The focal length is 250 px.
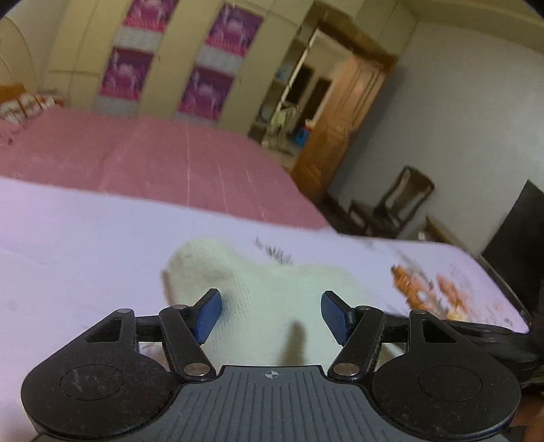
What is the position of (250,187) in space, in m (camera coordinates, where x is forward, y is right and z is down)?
(1.124, -0.102, -0.219)

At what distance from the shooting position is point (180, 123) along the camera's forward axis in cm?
151.3

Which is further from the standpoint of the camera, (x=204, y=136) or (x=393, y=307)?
(x=204, y=136)

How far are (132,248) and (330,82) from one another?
575.2cm

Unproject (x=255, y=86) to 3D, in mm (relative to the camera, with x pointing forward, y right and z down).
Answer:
(2022, -154, -1349)

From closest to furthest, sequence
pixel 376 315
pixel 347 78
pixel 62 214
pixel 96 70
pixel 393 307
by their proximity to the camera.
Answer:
pixel 376 315
pixel 62 214
pixel 393 307
pixel 96 70
pixel 347 78

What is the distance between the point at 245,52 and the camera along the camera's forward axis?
69.16 inches

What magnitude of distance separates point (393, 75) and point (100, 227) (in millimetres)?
3123

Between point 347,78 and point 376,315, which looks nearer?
point 376,315

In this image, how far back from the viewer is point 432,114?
6.278 feet

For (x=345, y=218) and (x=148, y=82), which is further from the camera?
(x=345, y=218)

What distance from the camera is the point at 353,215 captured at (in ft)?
8.385

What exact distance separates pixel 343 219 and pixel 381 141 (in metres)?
0.952

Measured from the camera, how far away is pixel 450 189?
71.52 inches

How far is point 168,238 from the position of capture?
0.231m

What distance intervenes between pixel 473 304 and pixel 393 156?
88.40 inches

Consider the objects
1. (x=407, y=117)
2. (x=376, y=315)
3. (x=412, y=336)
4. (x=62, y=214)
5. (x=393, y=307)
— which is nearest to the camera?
(x=412, y=336)

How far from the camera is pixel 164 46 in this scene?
1.461 meters

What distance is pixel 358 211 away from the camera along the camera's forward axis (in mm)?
2285

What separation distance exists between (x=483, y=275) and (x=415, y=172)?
1.712m

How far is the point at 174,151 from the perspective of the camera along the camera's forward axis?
1.095 m

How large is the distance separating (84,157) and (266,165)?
1027 millimetres

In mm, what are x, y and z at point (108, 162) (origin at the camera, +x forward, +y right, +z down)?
(804, -628, -282)
